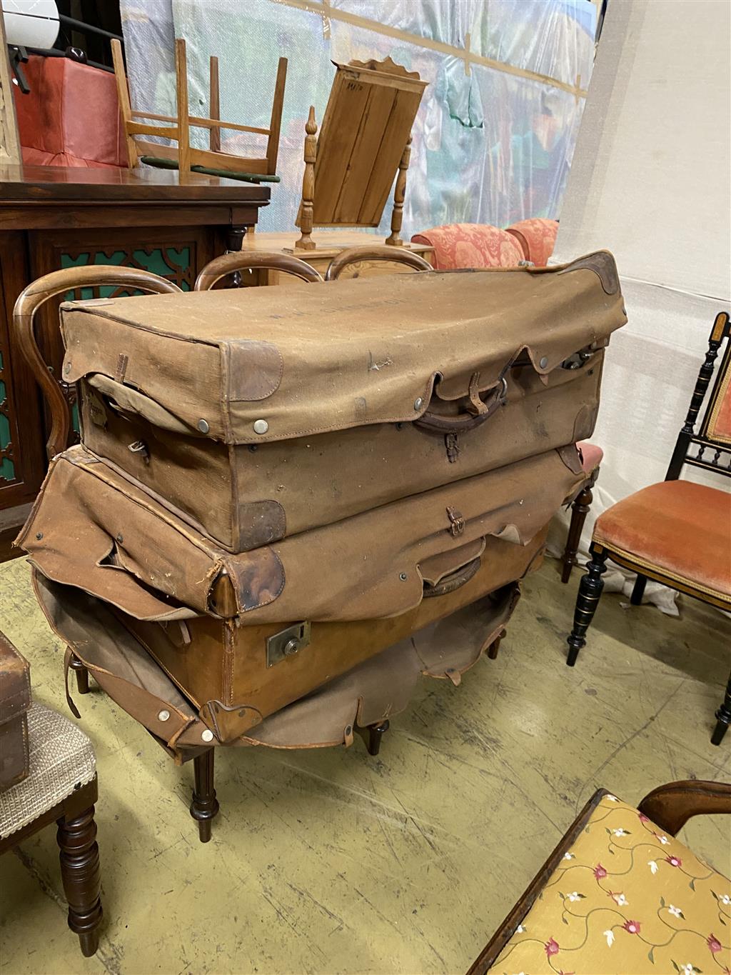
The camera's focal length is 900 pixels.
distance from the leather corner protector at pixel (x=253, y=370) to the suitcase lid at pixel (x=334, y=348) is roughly 12cm
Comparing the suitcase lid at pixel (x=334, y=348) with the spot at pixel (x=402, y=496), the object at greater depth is the spot at pixel (x=402, y=496).
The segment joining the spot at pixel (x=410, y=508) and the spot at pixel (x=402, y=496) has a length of 2cm.
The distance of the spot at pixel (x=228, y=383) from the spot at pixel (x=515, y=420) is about 56cm.
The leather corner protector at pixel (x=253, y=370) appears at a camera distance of 96cm.
